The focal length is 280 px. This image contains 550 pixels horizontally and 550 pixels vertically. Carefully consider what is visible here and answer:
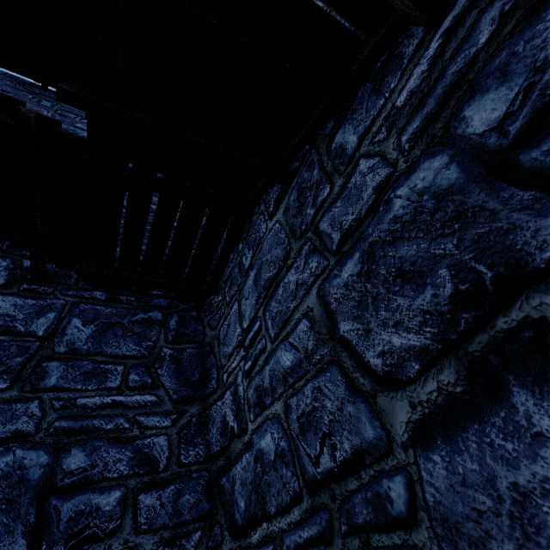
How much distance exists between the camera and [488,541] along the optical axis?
871 mm

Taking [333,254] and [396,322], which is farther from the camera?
[333,254]

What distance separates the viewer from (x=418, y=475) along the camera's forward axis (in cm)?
109

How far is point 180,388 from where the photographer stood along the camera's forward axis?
337cm

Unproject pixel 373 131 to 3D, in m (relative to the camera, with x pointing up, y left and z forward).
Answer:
(0.88, -0.60, 1.68)

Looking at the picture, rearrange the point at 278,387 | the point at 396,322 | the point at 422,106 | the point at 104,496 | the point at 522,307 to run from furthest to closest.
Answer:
the point at 104,496
the point at 278,387
the point at 422,106
the point at 396,322
the point at 522,307

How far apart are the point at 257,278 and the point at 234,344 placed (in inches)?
32.7

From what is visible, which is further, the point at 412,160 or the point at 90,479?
the point at 90,479

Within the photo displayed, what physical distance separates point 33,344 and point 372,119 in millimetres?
3930

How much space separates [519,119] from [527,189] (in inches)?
11.1

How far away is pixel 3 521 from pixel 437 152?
3.80 m

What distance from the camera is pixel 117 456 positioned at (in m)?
2.65

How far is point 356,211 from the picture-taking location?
1.69 meters

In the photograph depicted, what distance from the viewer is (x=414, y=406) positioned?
3.79ft

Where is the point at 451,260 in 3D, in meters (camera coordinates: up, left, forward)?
(0.06, -0.72, 1.13)

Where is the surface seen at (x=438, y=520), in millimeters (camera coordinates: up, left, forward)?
(-895, -597, 1003)

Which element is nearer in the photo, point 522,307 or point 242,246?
point 522,307

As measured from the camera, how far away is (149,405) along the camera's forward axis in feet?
10.2

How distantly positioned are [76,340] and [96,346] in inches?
8.9

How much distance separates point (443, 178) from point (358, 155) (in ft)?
2.19

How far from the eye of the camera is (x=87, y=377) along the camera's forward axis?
9.93 feet

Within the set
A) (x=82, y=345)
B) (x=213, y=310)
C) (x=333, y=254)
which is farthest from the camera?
(x=213, y=310)

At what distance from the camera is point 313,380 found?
1.77 metres
